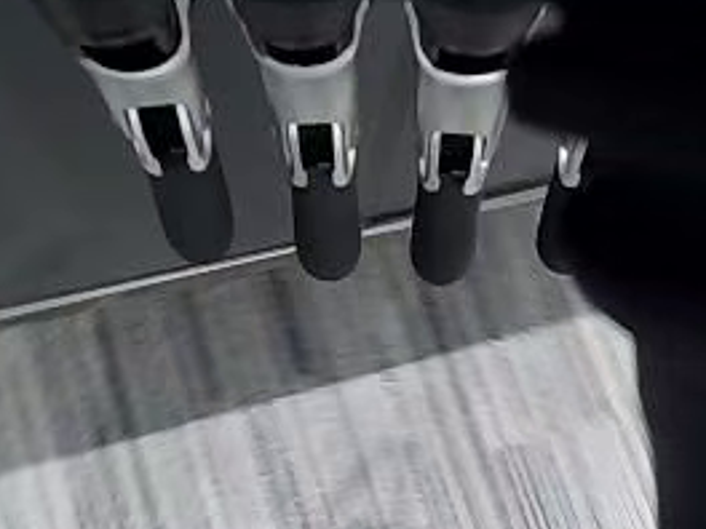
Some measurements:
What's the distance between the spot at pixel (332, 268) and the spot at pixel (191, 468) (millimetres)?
452 millimetres.
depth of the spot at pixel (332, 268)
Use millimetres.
194 millimetres.
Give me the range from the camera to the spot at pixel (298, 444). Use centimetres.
61.7 centimetres.
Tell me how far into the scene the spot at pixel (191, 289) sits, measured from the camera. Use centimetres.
66.3 centimetres.
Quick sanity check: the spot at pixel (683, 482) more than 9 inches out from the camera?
No.
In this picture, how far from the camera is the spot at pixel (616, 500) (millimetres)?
612 millimetres.
